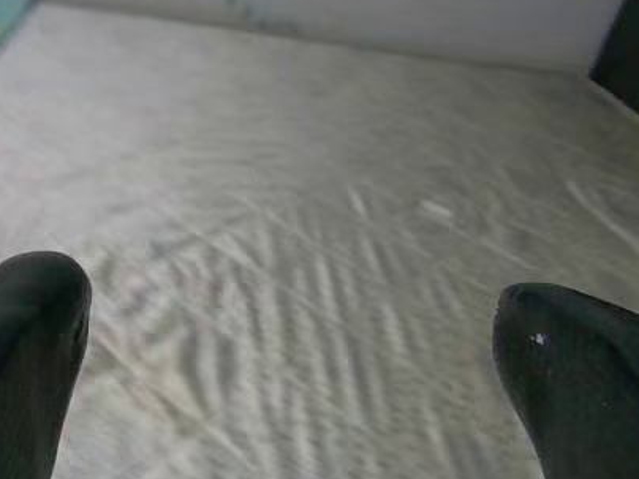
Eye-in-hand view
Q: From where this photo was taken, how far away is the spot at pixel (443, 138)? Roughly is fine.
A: 106 centimetres
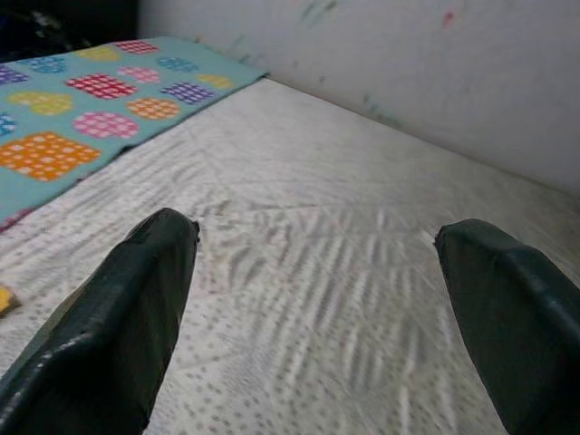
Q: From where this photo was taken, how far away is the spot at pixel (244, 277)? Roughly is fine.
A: 56 centimetres
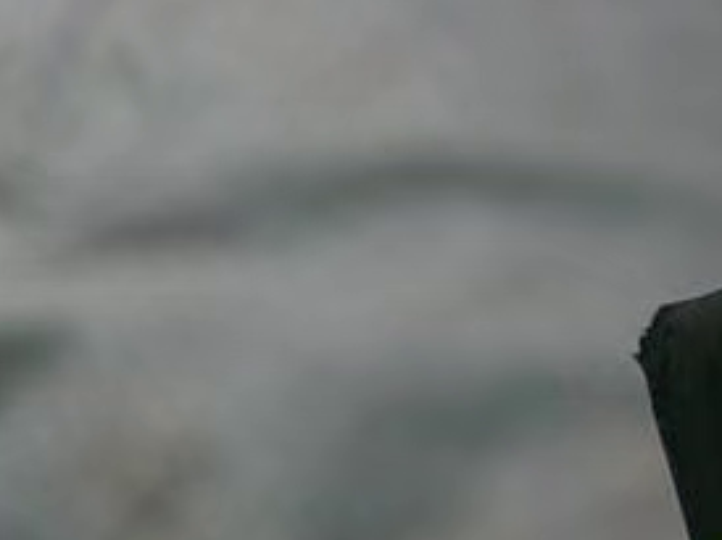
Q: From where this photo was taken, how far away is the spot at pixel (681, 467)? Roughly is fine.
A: 10 centimetres
